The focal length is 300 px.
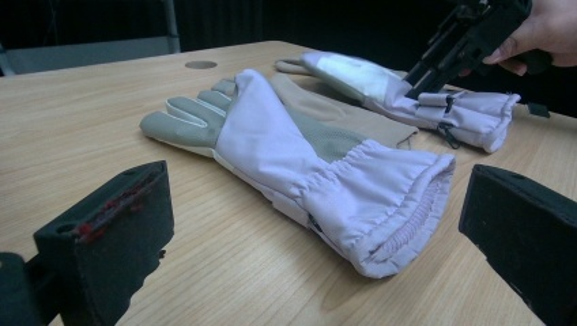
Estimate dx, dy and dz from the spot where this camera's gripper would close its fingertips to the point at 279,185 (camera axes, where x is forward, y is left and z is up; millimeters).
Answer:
(60, 15, -6)

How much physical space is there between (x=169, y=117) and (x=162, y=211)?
7.25 inches

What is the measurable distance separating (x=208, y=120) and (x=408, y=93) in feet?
0.729

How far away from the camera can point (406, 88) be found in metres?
0.335

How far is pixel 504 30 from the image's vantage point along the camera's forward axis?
0.274 m

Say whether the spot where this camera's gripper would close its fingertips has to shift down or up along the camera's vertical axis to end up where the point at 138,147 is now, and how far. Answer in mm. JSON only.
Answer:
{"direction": "up", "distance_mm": 21}

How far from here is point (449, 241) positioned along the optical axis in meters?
0.180

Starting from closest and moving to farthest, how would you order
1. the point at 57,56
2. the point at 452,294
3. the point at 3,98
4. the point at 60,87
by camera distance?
1. the point at 452,294
2. the point at 3,98
3. the point at 60,87
4. the point at 57,56

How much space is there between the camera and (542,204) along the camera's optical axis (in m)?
0.064

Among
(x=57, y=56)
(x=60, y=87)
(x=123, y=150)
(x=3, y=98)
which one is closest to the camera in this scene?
(x=123, y=150)

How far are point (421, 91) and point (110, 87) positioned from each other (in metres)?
0.365

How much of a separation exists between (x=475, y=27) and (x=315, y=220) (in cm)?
26.1

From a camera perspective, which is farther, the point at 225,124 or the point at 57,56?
the point at 57,56

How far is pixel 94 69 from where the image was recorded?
0.417 m

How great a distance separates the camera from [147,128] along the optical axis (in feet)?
0.813

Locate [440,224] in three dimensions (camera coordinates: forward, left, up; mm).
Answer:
(192, -99, -40)

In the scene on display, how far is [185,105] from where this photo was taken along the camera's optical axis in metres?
0.266

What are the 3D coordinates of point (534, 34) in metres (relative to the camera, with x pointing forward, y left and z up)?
(0.281, -0.235, 0.123)

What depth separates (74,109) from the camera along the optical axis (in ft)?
0.992

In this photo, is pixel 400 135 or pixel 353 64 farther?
pixel 353 64

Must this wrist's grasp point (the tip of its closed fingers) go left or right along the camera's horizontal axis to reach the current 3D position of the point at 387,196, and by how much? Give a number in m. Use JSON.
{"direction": "right", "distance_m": 0.043}

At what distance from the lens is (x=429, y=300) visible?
0.145m

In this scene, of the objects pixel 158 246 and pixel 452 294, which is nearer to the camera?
pixel 158 246

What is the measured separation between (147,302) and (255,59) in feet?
1.502

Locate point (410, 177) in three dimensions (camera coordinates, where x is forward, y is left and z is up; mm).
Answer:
(165, -68, -8)

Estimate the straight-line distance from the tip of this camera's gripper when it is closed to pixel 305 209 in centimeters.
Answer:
5.2
